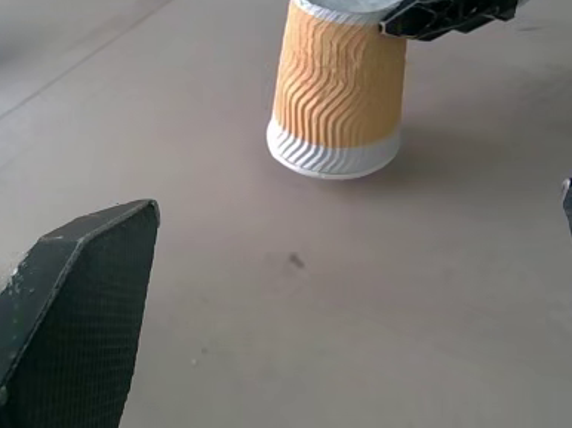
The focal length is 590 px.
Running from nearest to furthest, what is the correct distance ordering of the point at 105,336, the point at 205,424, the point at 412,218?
the point at 105,336 → the point at 205,424 → the point at 412,218

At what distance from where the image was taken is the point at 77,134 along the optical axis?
348mm

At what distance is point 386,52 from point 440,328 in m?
0.13

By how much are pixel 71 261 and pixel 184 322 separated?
0.594 feet

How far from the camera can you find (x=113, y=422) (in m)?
0.08

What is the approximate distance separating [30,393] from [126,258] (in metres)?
0.03

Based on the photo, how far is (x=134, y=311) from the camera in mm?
90

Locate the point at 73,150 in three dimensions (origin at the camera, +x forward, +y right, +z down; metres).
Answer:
(0.336, -0.121, -0.037)

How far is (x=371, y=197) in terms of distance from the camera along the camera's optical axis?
296mm

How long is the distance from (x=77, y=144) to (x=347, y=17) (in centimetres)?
17.8

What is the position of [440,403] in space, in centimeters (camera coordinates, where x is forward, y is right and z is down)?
(21.6, 5.8, 7.0)

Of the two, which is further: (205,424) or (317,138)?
(317,138)

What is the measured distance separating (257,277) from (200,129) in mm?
119

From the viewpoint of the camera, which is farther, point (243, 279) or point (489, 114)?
point (489, 114)

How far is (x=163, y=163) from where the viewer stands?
323 millimetres

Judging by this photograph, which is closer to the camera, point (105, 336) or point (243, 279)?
point (105, 336)

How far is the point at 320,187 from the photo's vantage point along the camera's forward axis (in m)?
0.30

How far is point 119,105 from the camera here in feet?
1.20

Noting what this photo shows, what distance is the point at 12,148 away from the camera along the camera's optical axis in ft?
1.11

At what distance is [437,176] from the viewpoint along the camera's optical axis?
304 mm

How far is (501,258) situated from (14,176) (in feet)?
0.84

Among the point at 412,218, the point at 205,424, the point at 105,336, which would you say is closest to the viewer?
the point at 105,336

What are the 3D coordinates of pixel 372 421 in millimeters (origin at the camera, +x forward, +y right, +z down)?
(214, 32, 75)
